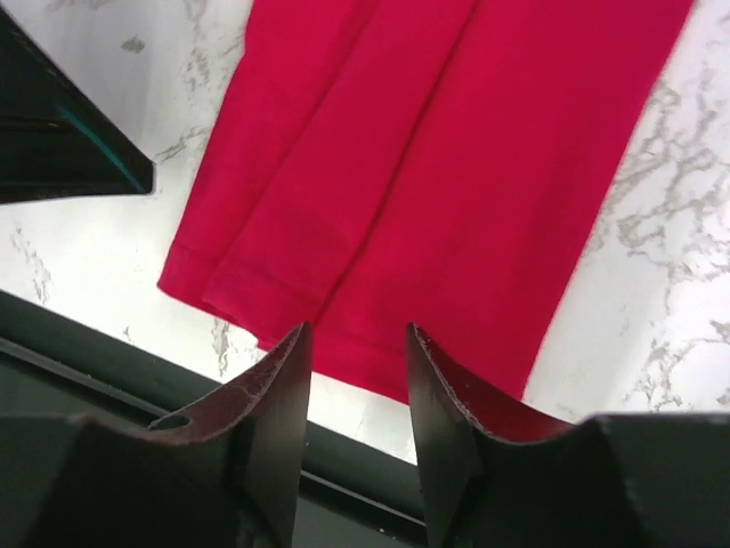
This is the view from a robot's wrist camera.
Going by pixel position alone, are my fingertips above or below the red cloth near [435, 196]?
The fingertips appear below the red cloth near [435, 196] in the image.
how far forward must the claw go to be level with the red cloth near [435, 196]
2.9 in along the approach axis.
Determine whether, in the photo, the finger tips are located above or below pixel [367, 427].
In the photo, the finger tips are above pixel [367, 427].
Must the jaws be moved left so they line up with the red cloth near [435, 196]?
No.
